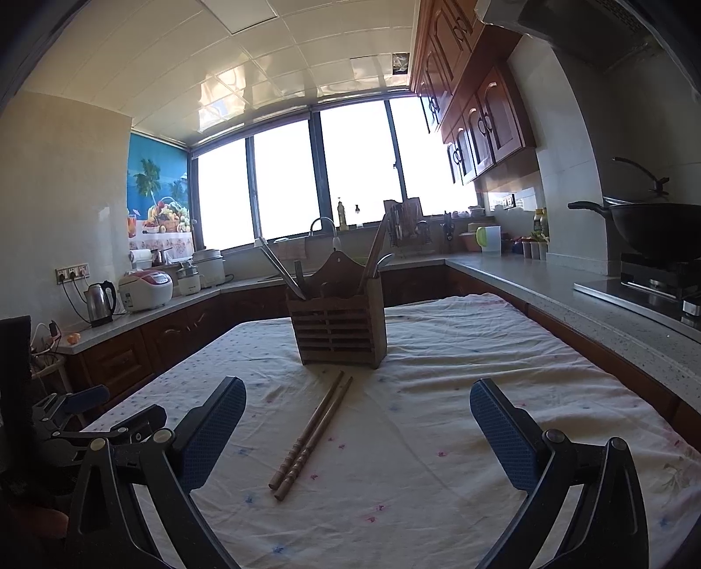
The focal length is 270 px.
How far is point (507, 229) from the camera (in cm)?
162.4
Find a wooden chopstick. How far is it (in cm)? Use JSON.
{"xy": [307, 431], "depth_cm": 26.9}
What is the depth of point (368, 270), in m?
0.409
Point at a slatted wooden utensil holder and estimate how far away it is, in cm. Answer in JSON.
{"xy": [339, 327], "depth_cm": 42.2}
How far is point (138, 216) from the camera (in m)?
1.528
